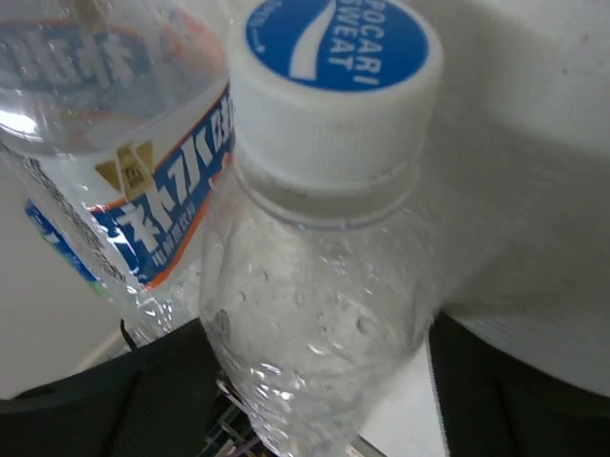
Q1. Fingertips to the white cap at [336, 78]: how far? A rough figure will do.
A1. approx 97 millimeters

Q2. how far the blue label at [343, 45] from gripper fingers
A rough figure will do.
A2. The fingertips are 97 millimeters from the blue label at [343, 45].

